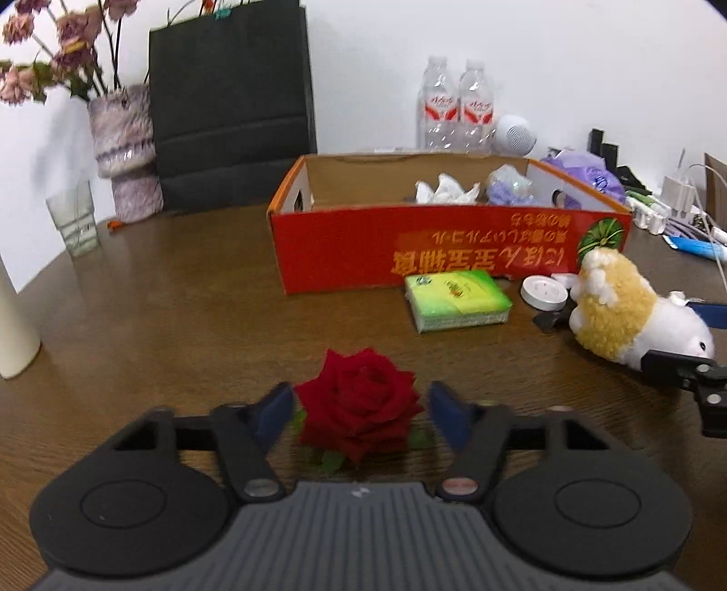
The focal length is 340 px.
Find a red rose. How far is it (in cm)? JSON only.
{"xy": [362, 405], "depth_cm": 14.0}
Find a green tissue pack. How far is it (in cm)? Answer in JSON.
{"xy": [458, 298], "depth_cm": 22.1}
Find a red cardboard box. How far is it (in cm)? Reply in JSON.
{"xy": [344, 226], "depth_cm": 23.2}
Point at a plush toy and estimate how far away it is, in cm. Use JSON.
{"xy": [619, 318], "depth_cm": 16.6}
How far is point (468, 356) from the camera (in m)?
0.204
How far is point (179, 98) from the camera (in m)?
0.382
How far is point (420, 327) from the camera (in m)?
0.219
